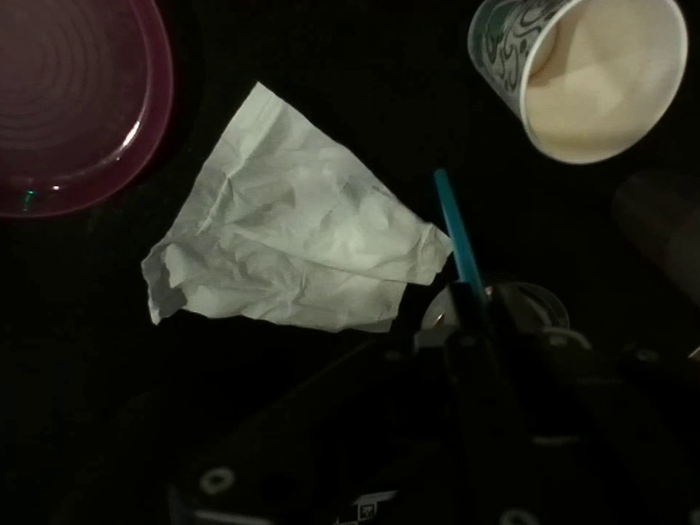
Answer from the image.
1. Less than 30 inches between the lens and the spot at pixel (55, 63)?
yes
2. Of the two, the spot at pixel (270, 415) and the spot at pixel (301, 266), which is closest to the camera?
the spot at pixel (270, 415)
3. What is the range offset of the spot at pixel (463, 149) behind the spot at pixel (476, 28)? (Unit: inches)
2.2 inches
4. The spot at pixel (146, 170) and the spot at pixel (493, 52): which one is nearer to the camera?
the spot at pixel (493, 52)
